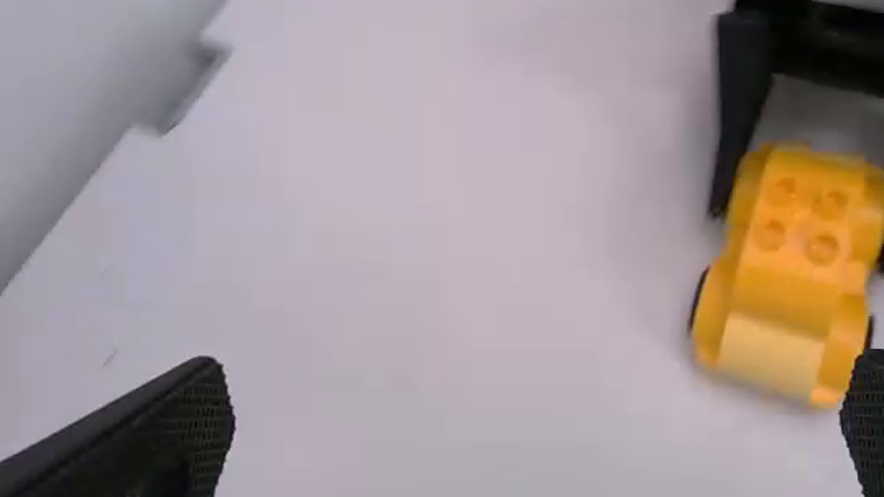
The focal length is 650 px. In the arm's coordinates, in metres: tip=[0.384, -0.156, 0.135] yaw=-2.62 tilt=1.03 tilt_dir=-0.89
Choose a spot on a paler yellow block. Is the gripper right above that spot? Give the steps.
Paler yellow block: pixel (782, 323)
Where the gripper would land: (656, 484)
Gap right in the image ≈ 0.052 m
Gap up in the image ≈ 0.046 m
Image right, in the arm's axes = (cos(yaw), sin(yaw)) = (cos(-2.62), sin(-2.62)) = (-0.867, -0.498)
Image up, in the arm's axes = (-sin(yaw), cos(yaw)) = (0.498, -0.867)
Move = gap right × image right + gap up × image up = 0.052 × (-0.867, -0.498) + 0.046 × (0.498, -0.867) = (-0.022, -0.066) m
Target = tip + move = (0.384, -0.156) + (-0.022, -0.066) = (0.362, -0.222) m
Distance to move = √((-0.022)² + (-0.066)²) = 0.070 m
Lined up (within 0.02 m)? 0.070 ≥ 0.02, so no
